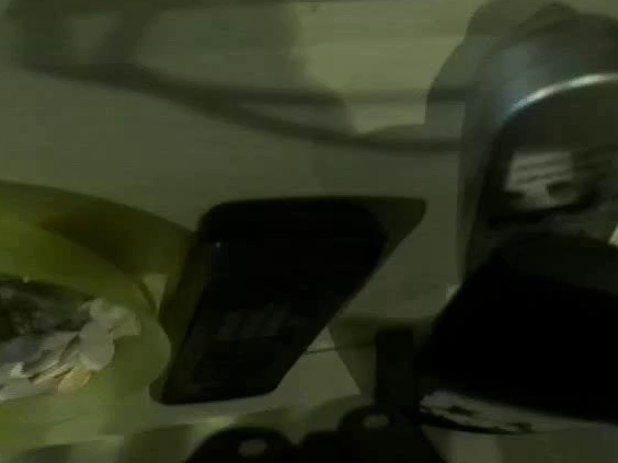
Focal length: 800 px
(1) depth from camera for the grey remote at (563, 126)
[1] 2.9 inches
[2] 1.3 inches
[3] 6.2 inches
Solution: [3] 6.2 inches
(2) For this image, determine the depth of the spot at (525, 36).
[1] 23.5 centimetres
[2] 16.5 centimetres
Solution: [2] 16.5 centimetres
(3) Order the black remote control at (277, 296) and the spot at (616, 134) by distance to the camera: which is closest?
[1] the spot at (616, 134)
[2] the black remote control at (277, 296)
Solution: [1] the spot at (616, 134)
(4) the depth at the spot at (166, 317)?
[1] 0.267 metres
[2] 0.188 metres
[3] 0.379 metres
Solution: [1] 0.267 metres
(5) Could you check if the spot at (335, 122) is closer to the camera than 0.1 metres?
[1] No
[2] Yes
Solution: [1] No
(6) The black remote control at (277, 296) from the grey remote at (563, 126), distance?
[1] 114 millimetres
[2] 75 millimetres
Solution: [1] 114 millimetres
